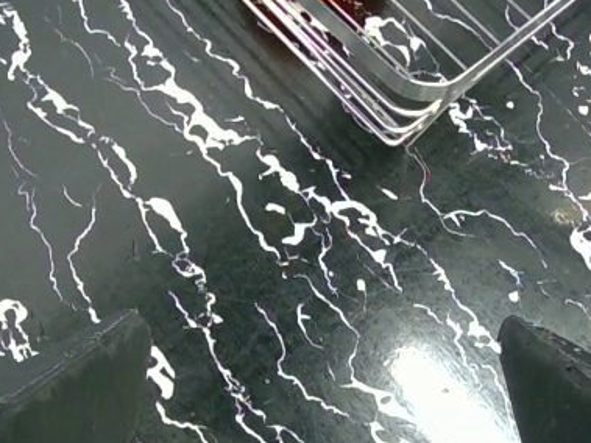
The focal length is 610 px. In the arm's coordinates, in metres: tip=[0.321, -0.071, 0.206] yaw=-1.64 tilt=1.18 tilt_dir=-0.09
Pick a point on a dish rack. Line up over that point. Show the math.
Dish rack: pixel (420, 35)
Where the gripper would land: (311, 395)
Gap right in the image ≈ 0.066 m
Gap up in the image ≈ 0.233 m
Image right, in the arm's axes = (cos(yaw), sin(yaw)) = (cos(-1.64), sin(-1.64)) = (-0.069, -0.998)
Image up, in the arm's axes = (-sin(yaw), cos(yaw)) = (0.998, -0.069)
Move = gap right × image right + gap up × image up = 0.066 × (-0.069, -0.998) + 0.233 × (0.998, -0.069) = (0.228, -0.082) m
New position = tip + move = (0.321, -0.071) + (0.228, -0.082) = (0.549, -0.153) m
Length of the move = √(0.228² + (-0.082)²) = 0.242 m
Lined up before moving (within 0.02 m)? 0.242 ≥ 0.02, so no
